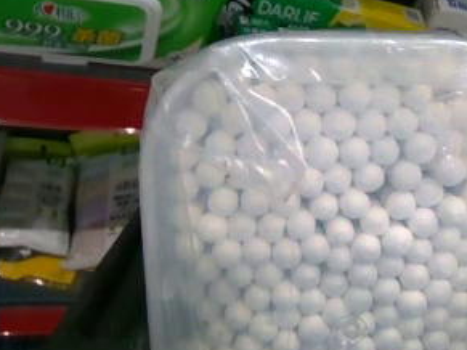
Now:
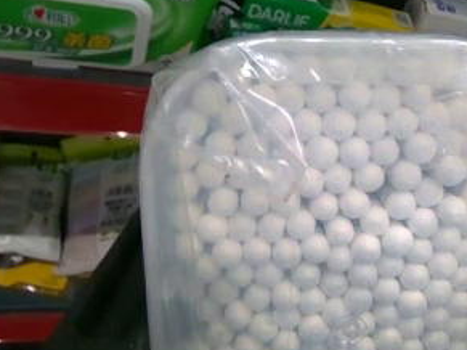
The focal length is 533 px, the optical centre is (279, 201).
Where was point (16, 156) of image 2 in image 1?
[26, 150]
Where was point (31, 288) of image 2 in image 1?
[39, 281]
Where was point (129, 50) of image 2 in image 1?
[138, 46]
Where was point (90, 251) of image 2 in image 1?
[98, 245]
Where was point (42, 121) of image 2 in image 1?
[51, 116]
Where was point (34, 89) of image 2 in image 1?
[43, 84]
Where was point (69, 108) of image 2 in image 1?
[78, 104]
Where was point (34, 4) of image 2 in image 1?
out of view
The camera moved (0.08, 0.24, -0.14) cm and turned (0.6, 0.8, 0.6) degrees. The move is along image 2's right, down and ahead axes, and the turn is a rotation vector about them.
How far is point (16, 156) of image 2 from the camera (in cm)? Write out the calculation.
Match in image 1: (26, 150)
Lens distortion: small
With the camera's turn undone = (26, 150) rotated by (-0.6, -0.8, -0.6) degrees = (17, 158)
Parallax in y = 158 − 156 = 2 px, too small to triangulate
Depth ≈ 76.9 cm
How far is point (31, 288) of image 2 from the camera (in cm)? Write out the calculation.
Match in image 1: (39, 281)
Lens distortion: small
With the camera's turn undone = (39, 281) rotated by (-0.6, -0.8, -0.6) degrees = (30, 290)
Parallax in y = 290 − 288 = 2 px, too small to triangulate
Depth ≈ 68.3 cm
